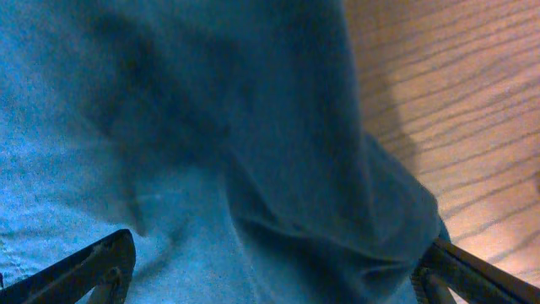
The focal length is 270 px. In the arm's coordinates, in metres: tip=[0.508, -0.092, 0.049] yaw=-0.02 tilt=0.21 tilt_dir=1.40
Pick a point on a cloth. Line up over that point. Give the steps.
Cloth: at (184, 138)
Spot straight below the gripper: (264, 192)
Gap right in the image ≈ -0.041 m
Gap up in the image ≈ 0.031 m
Image right, in the arm's axes = (cos(yaw), sin(yaw)) = (cos(-0.02), sin(-0.02)) = (1.000, -0.020)
Image up, in the arm's axes = (-sin(yaw), cos(yaw)) = (0.020, 1.000)
Move = gap right × image right + gap up × image up = -0.041 × (1.000, -0.020) + 0.031 × (0.020, 1.000) = (-0.040, 0.032) m
New position = tip + move = (0.508, -0.092) + (-0.040, 0.032) = (0.468, -0.060) m
Distance to move = √((-0.040)² + 0.032²) = 0.051 m
Already lined up (within 0.02 m)? 0.051 ≥ 0.02, so no
